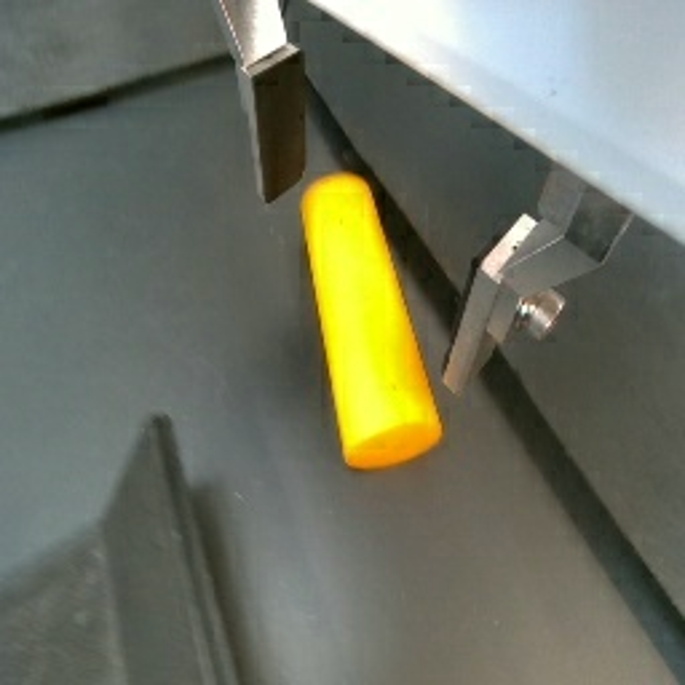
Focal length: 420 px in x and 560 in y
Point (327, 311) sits 6.4 in from the camera.
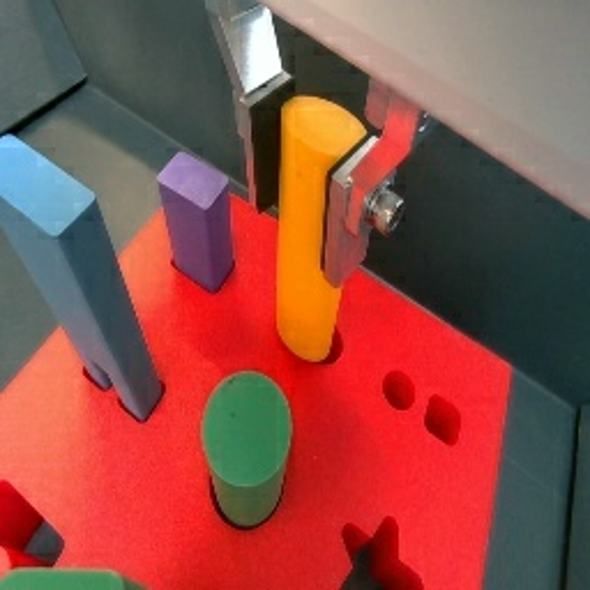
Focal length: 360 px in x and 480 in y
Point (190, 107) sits 12.8 in from the camera.
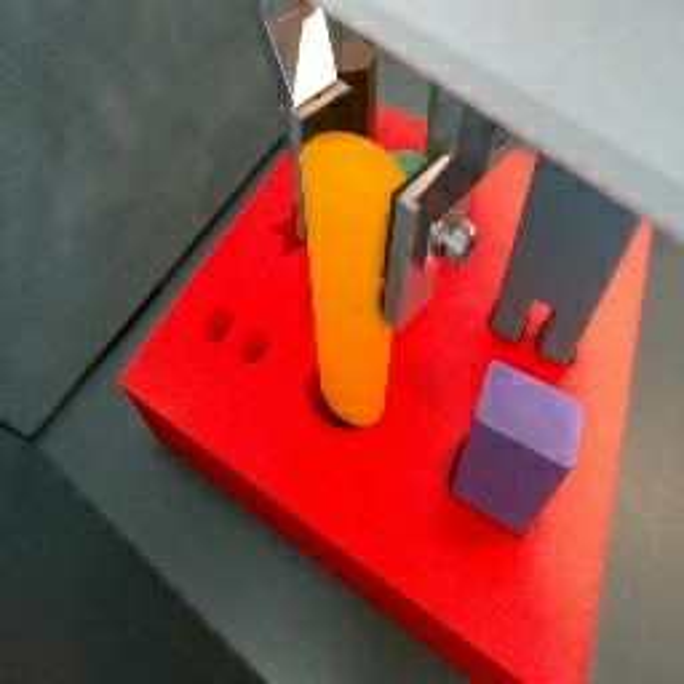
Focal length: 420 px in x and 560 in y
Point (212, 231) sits 13.4 in from the camera.
